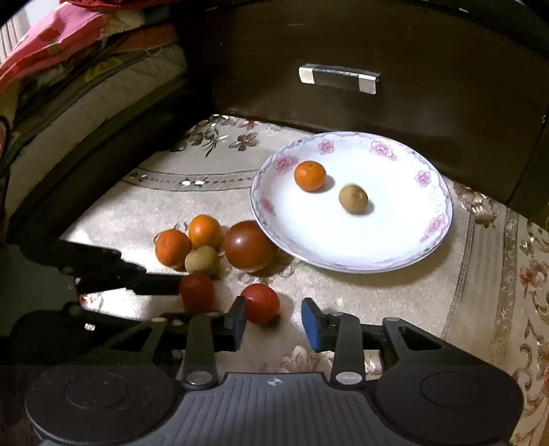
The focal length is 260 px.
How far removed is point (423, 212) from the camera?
7.95 inches

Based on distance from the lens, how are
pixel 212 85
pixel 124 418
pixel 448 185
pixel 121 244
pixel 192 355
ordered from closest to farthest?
pixel 124 418, pixel 192 355, pixel 448 185, pixel 121 244, pixel 212 85

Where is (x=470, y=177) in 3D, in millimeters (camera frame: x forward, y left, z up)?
(214, -213, 70)

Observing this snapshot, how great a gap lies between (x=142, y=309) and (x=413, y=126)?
12.76 inches

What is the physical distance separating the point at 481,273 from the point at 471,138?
0.443ft

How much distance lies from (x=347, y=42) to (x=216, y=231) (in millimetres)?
233

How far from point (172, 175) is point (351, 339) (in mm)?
311

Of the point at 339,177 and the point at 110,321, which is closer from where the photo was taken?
the point at 110,321

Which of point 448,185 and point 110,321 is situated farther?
point 448,185

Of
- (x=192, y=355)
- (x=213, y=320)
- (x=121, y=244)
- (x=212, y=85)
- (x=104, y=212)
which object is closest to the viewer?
(x=192, y=355)

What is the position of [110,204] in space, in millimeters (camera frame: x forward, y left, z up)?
(296, 230, 52)

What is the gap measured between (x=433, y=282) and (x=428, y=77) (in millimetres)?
191

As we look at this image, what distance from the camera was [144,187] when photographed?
30.6 cm

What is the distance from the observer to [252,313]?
147mm

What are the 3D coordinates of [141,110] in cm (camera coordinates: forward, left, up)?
(32.8, 21.7, 21.1)

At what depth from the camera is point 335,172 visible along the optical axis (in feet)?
0.841

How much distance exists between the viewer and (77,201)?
0.286 meters

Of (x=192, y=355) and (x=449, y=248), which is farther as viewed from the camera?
(x=449, y=248)

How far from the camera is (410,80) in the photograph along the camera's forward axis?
18.8cm

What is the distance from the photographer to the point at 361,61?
0.204 m

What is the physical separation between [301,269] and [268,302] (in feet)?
0.209

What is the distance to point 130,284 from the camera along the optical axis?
156mm

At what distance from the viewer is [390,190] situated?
23.2 cm
